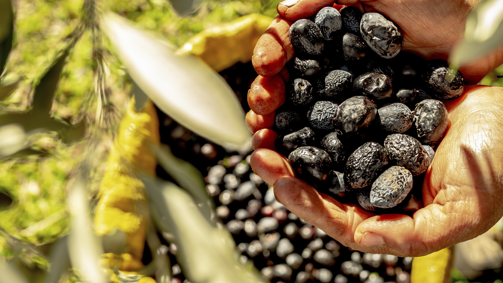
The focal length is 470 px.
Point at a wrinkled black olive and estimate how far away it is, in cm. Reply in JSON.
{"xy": [364, 165], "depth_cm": 21.5}
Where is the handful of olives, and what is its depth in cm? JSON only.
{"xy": [362, 109], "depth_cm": 22.1}
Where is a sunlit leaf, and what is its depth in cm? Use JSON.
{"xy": [180, 84], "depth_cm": 13.2}
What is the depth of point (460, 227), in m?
0.20
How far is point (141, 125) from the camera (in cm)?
28.6
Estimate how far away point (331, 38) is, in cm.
24.1
